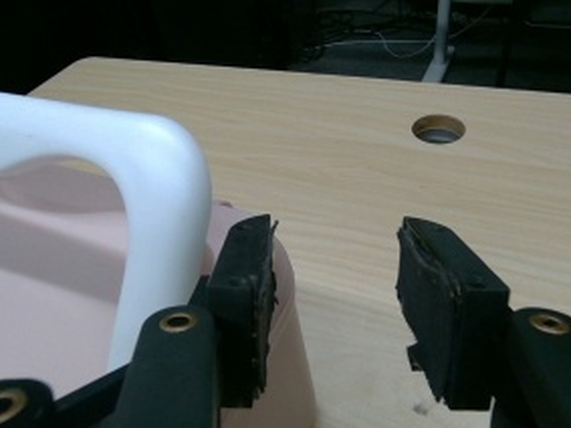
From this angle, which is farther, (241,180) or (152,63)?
(152,63)

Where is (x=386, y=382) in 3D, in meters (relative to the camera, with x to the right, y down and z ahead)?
(0.060, 0.099, 0.254)

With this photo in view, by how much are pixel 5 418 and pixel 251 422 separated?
0.13 metres

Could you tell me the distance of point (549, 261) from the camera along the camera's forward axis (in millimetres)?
294

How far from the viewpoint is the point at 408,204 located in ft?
1.16

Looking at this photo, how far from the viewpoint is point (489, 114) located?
41.9 centimetres

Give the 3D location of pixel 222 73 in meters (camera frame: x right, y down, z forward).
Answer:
(-0.079, -0.179, 0.567)

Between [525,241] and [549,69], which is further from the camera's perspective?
[549,69]

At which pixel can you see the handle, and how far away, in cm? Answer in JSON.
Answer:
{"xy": [91, 132], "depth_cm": 11.4}

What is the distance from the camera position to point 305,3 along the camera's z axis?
193.0 centimetres

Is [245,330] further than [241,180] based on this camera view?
No

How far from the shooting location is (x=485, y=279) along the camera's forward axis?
7.3 centimetres

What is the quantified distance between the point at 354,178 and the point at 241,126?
0.15m

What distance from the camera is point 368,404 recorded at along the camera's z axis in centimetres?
24.6

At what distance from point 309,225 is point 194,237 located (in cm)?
25.6

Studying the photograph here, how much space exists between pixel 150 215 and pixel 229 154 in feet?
1.11

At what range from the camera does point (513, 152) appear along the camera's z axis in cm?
37.6

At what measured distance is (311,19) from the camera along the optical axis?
200.8cm
